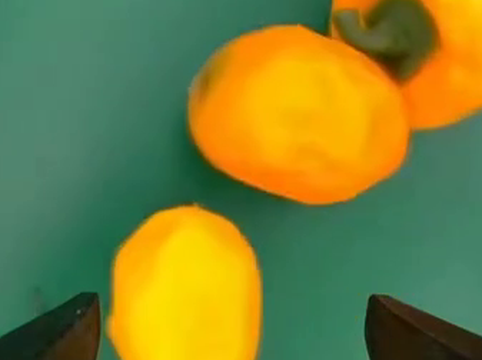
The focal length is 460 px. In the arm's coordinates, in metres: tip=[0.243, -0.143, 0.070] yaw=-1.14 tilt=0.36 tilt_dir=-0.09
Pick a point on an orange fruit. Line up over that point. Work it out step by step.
Orange fruit: at (186, 275)
Going straight down, the gripper lands at: (190, 293)
Offset right in the picture ≈ -0.002 m
Offset up in the picture ≈ 0.006 m
Picture right, in the arm's axes = (cos(yaw), sin(yaw)) = (cos(-1.14), sin(-1.14)) = (0.418, -0.909)
Picture up, in the arm's axes = (-sin(yaw), cos(yaw)) = (0.909, 0.418)
Move = offset right × picture right + offset up × picture up = -0.002 × (0.418, -0.909) + 0.006 × (0.909, 0.418) = (0.005, 0.004) m
Target = tip + move = (0.243, -0.143) + (0.005, 0.004) = (0.248, -0.139) m
Distance to move = √(0.005² + 0.004²) = 0.006 m
Lined up before moving (within 0.02 m)? 0.006 < 0.02, so yes
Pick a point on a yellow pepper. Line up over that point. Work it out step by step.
Yellow pepper: at (465, 32)
Going straight down, the gripper lands at: (190, 293)
Offset right in the picture ≈ 0.083 m
Offset up in the picture ≈ 0.080 m
Picture right, in the arm's axes = (cos(yaw), sin(yaw)) = (cos(-1.14), sin(-1.14)) = (0.418, -0.909)
Picture up, in the arm's axes = (-sin(yaw), cos(yaw)) = (0.909, 0.418)
Move = offset right × picture right + offset up × picture up = 0.083 × (0.418, -0.909) + 0.080 × (0.909, 0.418) = (0.107, -0.042) m
Target = tip + move = (0.243, -0.143) + (0.107, -0.042) = (0.350, -0.185) m
Distance to move = √(0.107² + (-0.042)²) = 0.115 m
Lined up before moving (within 0.02 m)? 0.115 ≥ 0.02, so no
